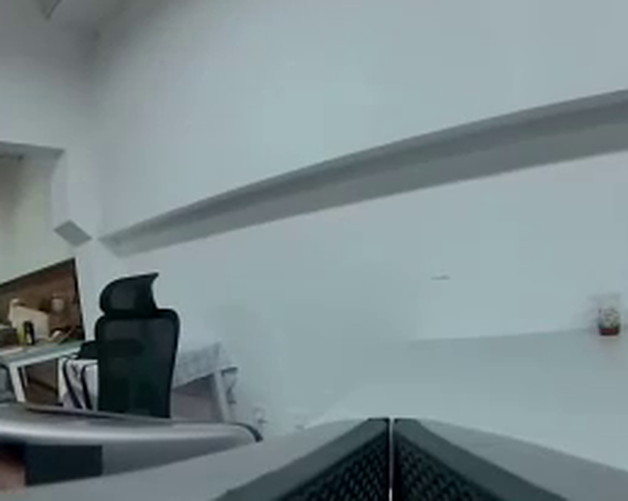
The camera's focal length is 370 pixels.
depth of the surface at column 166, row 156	1.90 meters
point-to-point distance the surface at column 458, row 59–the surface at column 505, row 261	0.70 meters
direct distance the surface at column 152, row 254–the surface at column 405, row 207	1.62 meters
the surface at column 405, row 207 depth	1.32 meters
